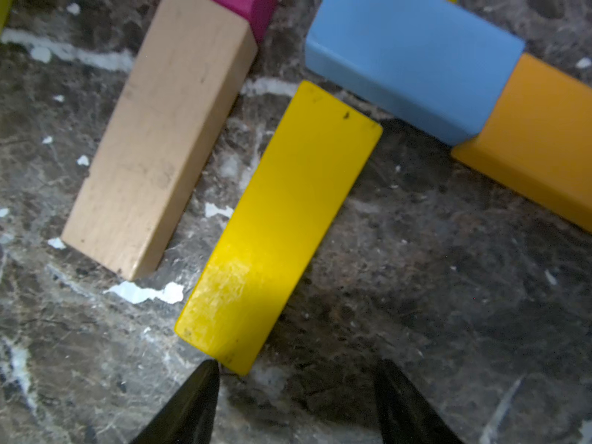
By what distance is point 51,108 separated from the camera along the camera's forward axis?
9.9 centimetres

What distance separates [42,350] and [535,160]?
0.195 meters

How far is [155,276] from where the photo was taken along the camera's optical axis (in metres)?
0.100

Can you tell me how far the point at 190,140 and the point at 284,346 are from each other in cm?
7.9

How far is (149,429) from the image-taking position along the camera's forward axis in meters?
0.061

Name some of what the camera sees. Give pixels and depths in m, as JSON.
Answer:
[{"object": "loose yellow bar", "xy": [281, 226], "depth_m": 0.081}, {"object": "orange bar", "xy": [566, 153], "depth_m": 0.076}, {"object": "light blue bar", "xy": [415, 65], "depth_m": 0.077}]

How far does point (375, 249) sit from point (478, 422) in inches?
2.95

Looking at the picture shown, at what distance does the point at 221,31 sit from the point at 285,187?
1.97 inches

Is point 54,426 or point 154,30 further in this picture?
point 54,426

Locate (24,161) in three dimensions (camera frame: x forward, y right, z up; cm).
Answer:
(10.0, -11.0, 2.3)

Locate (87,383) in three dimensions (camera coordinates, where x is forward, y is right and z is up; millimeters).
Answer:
(103, -88, -64)

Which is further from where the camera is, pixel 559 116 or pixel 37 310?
pixel 37 310

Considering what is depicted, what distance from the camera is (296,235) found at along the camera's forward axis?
0.081m

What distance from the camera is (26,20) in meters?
0.098

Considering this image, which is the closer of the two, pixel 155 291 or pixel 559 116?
pixel 559 116

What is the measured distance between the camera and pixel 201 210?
0.097 m

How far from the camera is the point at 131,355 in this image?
0.102 m

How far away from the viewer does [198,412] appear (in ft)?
0.244
